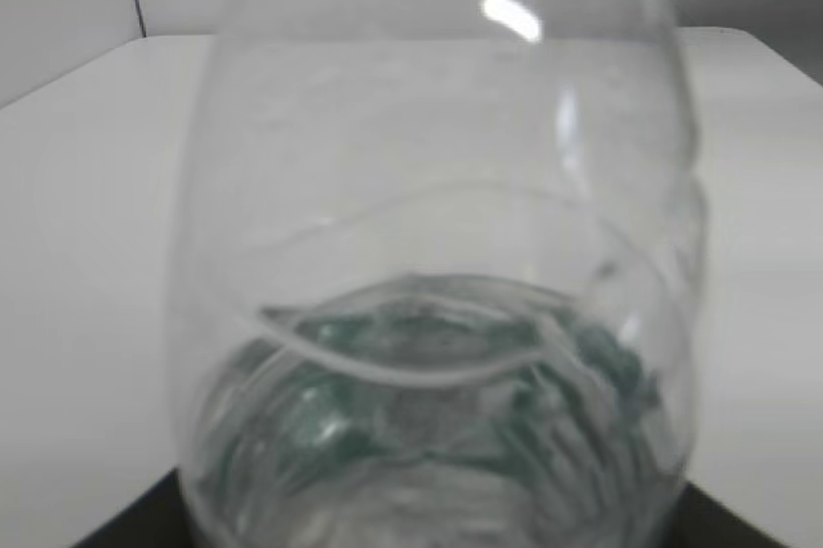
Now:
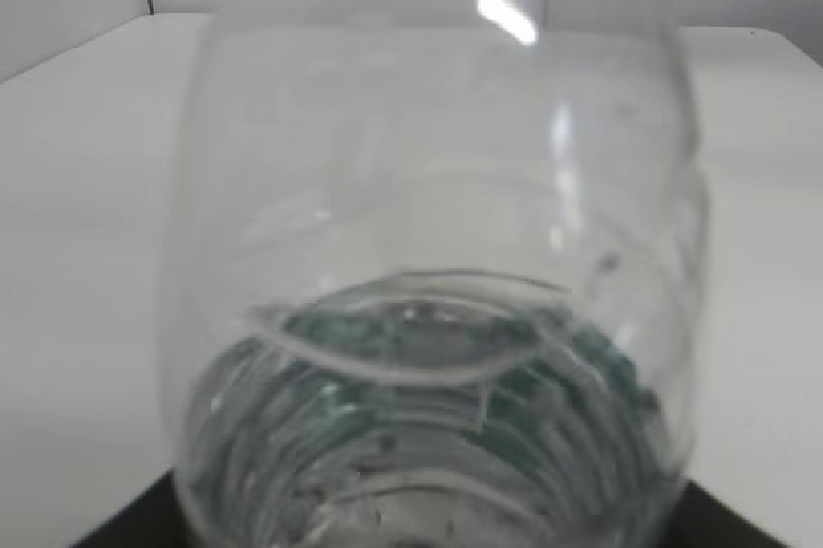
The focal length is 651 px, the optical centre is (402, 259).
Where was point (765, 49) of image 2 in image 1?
[735, 47]
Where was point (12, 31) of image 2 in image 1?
[12, 56]
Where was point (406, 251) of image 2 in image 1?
[409, 242]
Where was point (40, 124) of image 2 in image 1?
[45, 143]
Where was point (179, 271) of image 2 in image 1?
[194, 270]
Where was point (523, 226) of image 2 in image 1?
[517, 215]
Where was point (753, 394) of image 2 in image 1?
[740, 355]
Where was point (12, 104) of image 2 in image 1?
[16, 125]
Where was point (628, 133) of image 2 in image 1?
[611, 128]
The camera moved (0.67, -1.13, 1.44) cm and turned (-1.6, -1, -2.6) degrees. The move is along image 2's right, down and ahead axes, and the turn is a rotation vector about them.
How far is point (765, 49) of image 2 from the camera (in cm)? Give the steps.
Match in image 1: (735, 47)
Lens distortion: small
With the camera's turn undone = (735, 47) rotated by (1.6, 1, 2.6) degrees = (763, 41)
Disparity in y = 41 - 49 = -8 px, too small to triangulate
Depth by eye ≈ 51.0 cm
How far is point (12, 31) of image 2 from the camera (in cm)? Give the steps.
Match in image 1: (12, 56)
Lens distortion: small
With the camera's turn undone = (12, 56) rotated by (1.6, 1, 2.6) degrees = (34, 21)
Disparity in x = 34 - 12 = 22 px
Pixels from centre = 34 - 402 = -368 px
Depth = (focal length × move right - pixels from centre × move ahead) / disparity = (651 × 0.67 - (-368) × 1.44) / 22 = (436.17 - (-529.92)) / 22 = 966.09 / 22 = 43.9 cm
